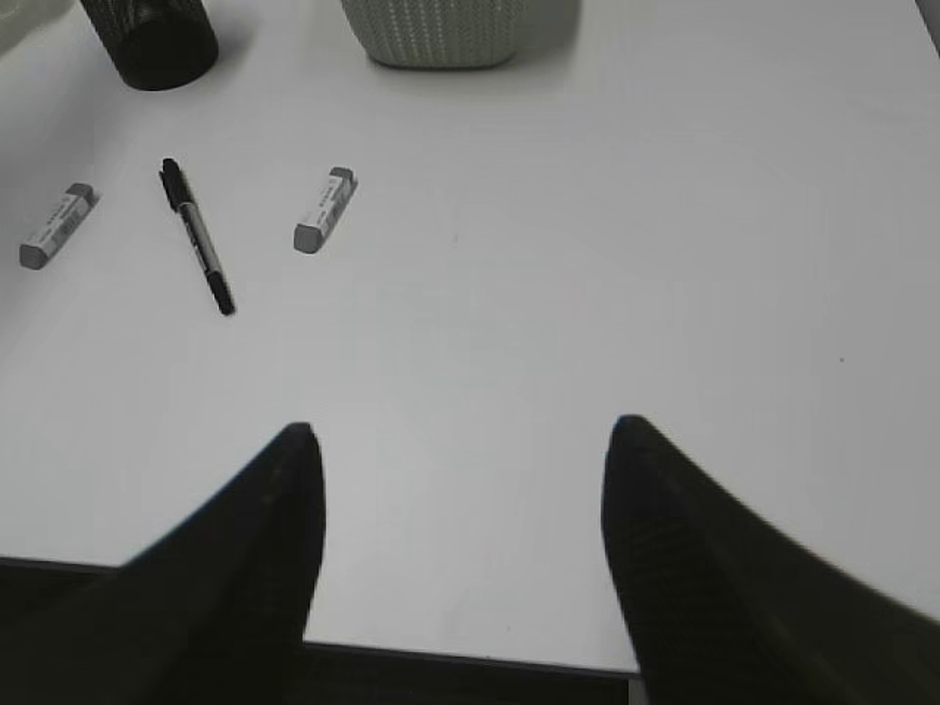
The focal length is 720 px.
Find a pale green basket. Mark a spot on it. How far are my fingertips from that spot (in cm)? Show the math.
Where the fingertips would meet: at (465, 477), depth ~ 12.1 cm
Pale green basket: at (442, 30), depth ~ 49.0 cm
Forward = object depth - fingertip depth = 49.0 - 12.1 = 36.9 cm
Right of the fingertips ~ -1.9 cm
Down from the fingertips ~ -22.6 cm
Distance = sqrt(forward**2 + right**2 + down**2) = sqrt(36.9**2 + (-1.9)**2 + (-22.6)**2) = 43.3 cm
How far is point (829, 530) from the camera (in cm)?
32.4
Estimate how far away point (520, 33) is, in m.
0.507
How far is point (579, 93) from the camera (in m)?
0.503
